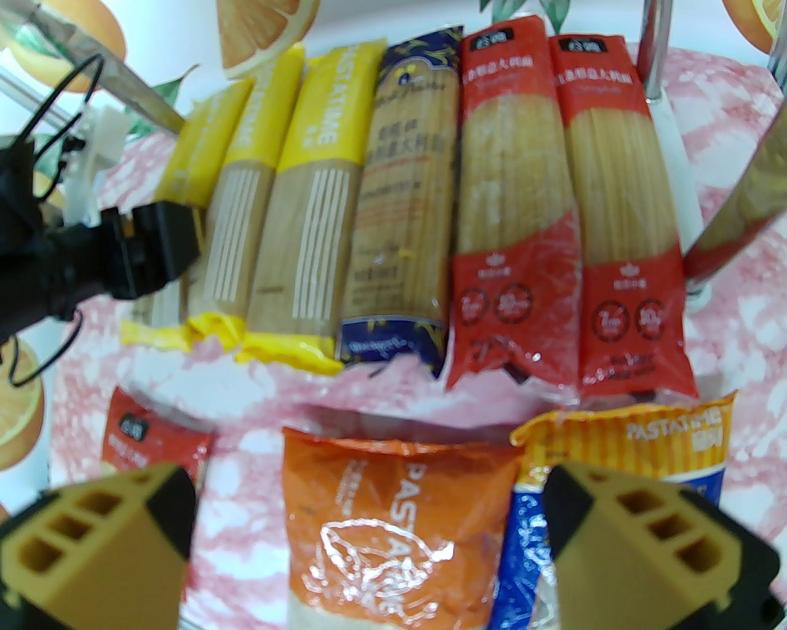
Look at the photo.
Side of the orange bag seen at (395,528) the gripper is on (as seen in the image): left
Which way the yellow spaghetti pack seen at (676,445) moves to reach the orange bag seen at (395,528), left or right in the image: left.
